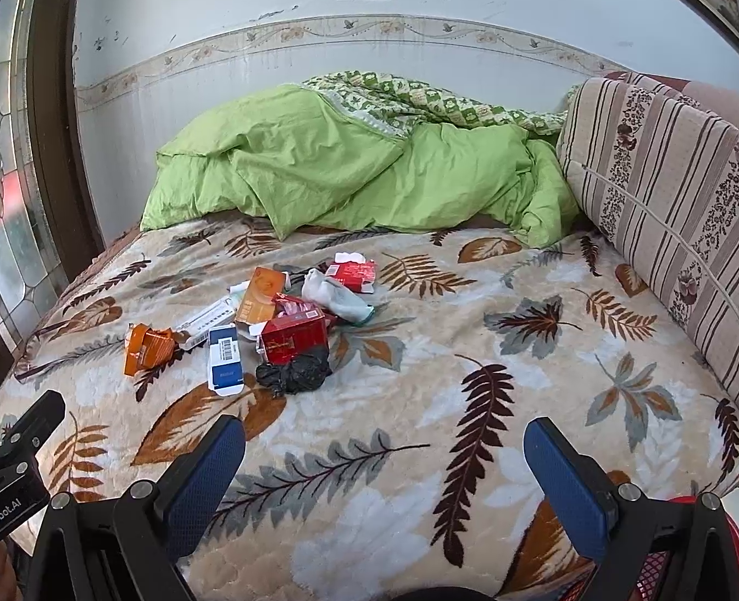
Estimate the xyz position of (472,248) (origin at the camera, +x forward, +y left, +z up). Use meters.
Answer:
(0.653, -0.207, 0.107)

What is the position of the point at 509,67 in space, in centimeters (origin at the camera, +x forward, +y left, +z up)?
(82.6, -43.3, 75.8)

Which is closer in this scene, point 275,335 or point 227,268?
point 275,335

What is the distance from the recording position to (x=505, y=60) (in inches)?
32.07

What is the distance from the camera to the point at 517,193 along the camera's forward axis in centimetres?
74.4

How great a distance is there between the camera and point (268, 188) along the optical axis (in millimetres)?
655

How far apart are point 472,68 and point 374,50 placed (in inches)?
11.91

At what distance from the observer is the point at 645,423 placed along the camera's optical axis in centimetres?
27.1

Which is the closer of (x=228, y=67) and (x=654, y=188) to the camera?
(x=654, y=188)

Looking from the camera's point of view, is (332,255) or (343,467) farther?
(332,255)

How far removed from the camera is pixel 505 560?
0.197 m

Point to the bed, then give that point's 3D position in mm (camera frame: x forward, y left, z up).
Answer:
(501, 490), at (242, -113, -162)

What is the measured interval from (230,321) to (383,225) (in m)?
0.405

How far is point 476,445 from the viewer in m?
0.282

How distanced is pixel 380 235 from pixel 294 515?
1.880ft

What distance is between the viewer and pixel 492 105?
75.5 centimetres

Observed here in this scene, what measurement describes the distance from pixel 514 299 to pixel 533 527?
0.350 meters

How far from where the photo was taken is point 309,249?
651mm
